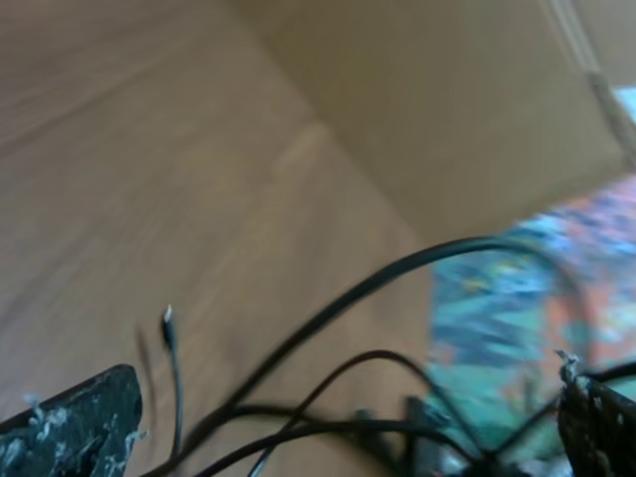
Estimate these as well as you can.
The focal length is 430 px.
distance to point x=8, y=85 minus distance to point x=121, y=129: -70 millimeters.
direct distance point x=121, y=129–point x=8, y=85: 98 millimeters.
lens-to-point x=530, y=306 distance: 1014 millimeters.
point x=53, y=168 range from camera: 401 millimeters.
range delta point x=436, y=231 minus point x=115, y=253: 539 millimeters.
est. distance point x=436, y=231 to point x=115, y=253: 702 millimeters.
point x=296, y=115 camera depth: 775 millimeters.
